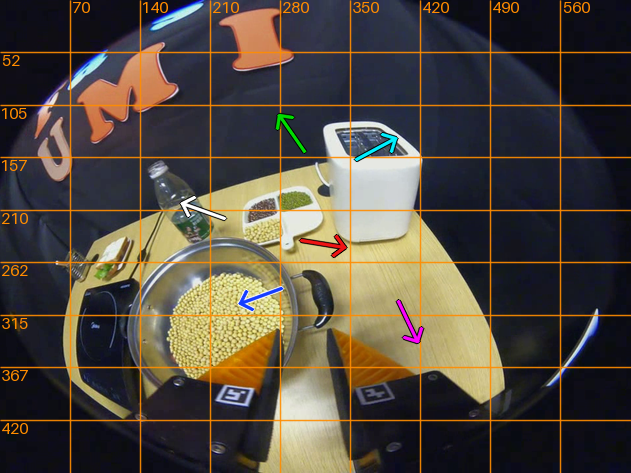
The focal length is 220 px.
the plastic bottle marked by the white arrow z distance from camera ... 27.0 centimetres.
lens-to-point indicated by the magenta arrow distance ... 20.6 centimetres.
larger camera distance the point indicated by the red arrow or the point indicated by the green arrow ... The point indicated by the green arrow.
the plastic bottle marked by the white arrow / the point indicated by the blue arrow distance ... 19.0 centimetres.
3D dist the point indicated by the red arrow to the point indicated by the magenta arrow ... 19.5 centimetres.
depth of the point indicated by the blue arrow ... 26.5 centimetres.
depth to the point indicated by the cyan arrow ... 27.7 centimetres.
